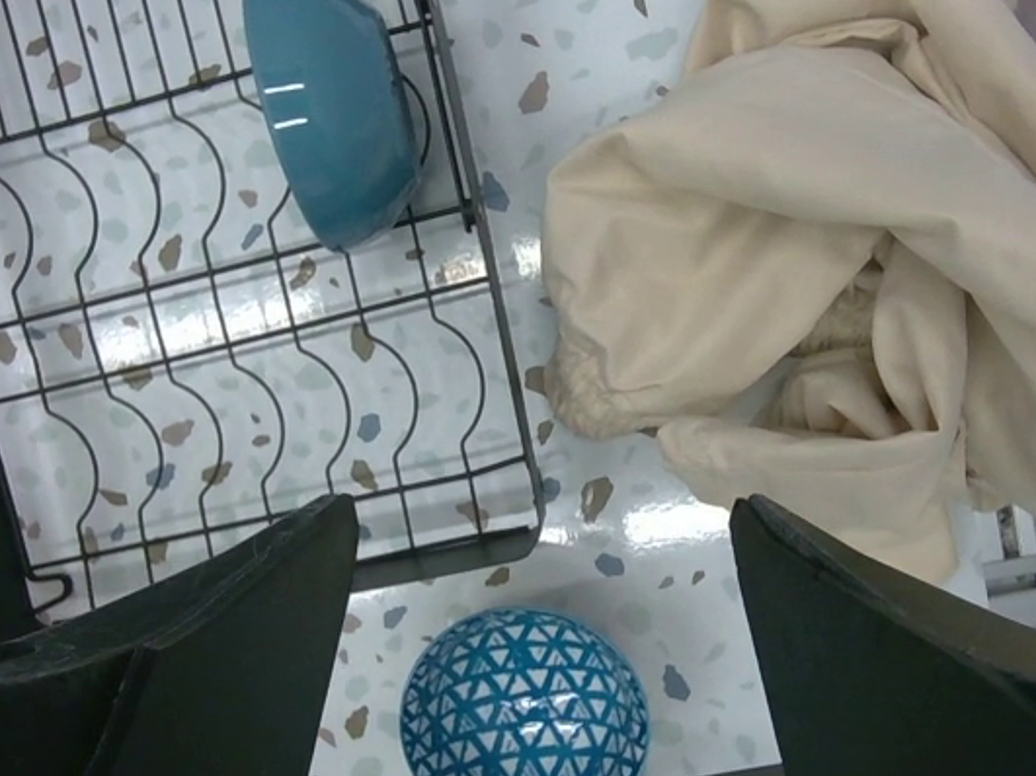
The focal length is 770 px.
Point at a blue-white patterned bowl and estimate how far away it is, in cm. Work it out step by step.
Position in the image: (525, 712)
Edge pixels: (403, 715), (646, 739)
Size in pixels = √((646 − 403)² + (739 − 715)²) = 244 px
Actual size ≈ 11.6 cm
Distance from the camera = focal length × actual size ÷ size in pixels = 770 × 11.6 ÷ 244 = 36.6 cm
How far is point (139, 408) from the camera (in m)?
0.417
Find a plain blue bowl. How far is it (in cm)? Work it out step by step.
Position in the image: (322, 55)
Edge pixels: (265, 118), (401, 82)
Size in pixels = √((401 − 265)² + (118 − 82)²) = 141 px
Actual size ≈ 5.5 cm
Distance from the camera = focal length × actual size ÷ size in pixels = 770 × 5.5 ÷ 141 = 30.0 cm
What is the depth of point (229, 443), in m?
0.415
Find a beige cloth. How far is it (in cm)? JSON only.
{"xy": [869, 133], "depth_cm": 27.0}
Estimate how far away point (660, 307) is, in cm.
32.9
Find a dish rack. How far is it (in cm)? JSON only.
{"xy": [149, 367], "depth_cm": 41.4}
